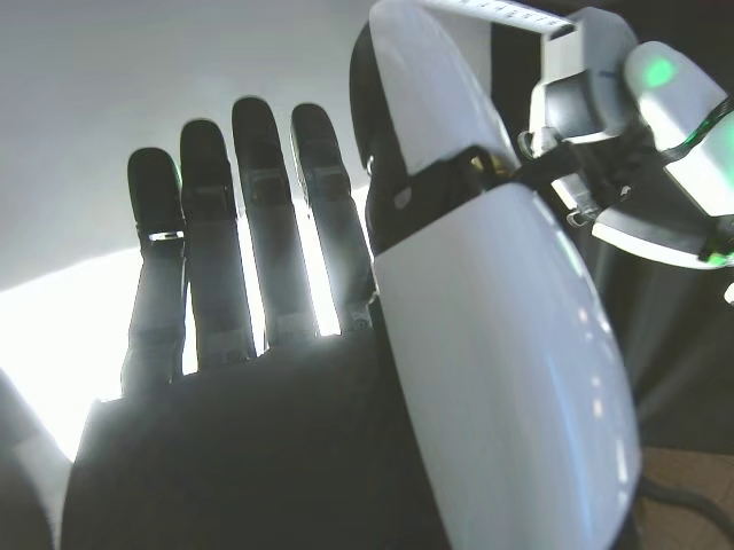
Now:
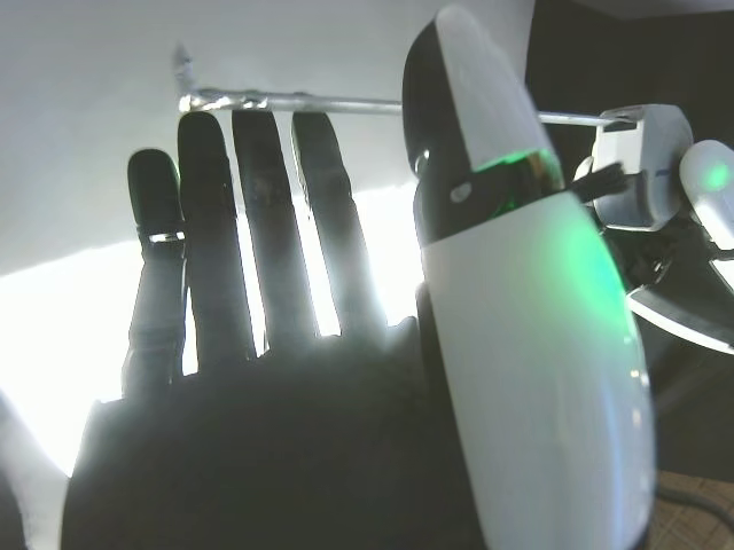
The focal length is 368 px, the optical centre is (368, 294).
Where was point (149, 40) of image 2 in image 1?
[123, 61]
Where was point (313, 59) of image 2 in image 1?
[274, 63]
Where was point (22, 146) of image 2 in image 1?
[20, 165]
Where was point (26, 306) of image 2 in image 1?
[35, 312]
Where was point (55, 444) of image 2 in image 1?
[72, 445]
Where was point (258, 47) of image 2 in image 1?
[221, 57]
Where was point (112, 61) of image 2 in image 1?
[92, 83]
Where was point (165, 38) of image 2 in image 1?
[137, 58]
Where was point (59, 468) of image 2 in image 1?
hidden
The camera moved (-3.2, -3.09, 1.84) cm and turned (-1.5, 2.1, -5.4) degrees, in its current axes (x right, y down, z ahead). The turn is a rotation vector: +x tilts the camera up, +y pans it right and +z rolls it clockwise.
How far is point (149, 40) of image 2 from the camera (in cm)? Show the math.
In image 1: (123, 61)
Lens distortion: too large to triangulate
Depth ~ 24.4 cm
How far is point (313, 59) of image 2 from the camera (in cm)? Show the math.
In image 1: (274, 63)
Lens distortion: too large to triangulate
Depth ~ 30.1 cm
